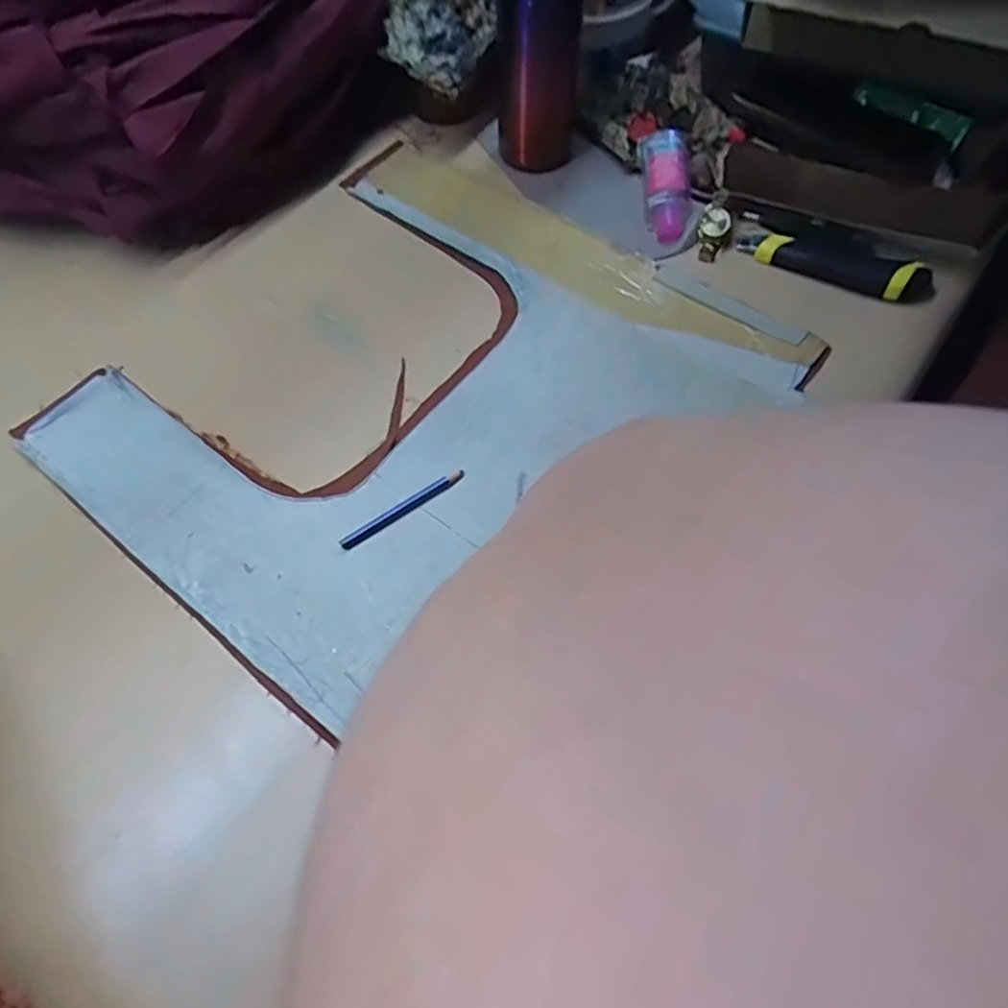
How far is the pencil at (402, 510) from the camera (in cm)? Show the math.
Edges: (341, 547), (463, 471)
True size across the view ~ 10.5 cm
Size in pixels = sqrt((463 - 341)**2 + (547 - 471)**2) = 144 px
Focal length ~ 630 px
Distance from the camera = focal length * true size / size in pixels = 630 * 10.5 / 144 = 45.9 cm
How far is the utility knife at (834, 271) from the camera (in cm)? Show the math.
Edges: (744, 234), (934, 294)
True size across the view ~ 17.3 cm
Size in pixels = sqrt((934 - 744)**2 + (294 - 234)**2) = 199 px
Distance from the camera = focal length * true size / size in pixels = 630 * 17.3 / 199 = 54.8 cm
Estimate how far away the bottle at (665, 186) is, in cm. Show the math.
Edges: (662, 129), (671, 244)
True size across the view ~ 10.7 cm
Size in pixels = sqrt((671 - 662)**2 + (244 - 129)**2) = 115 px
Distance from the camera = focal length * true size / size in pixels = 630 * 10.7 / 115 = 58.6 cm
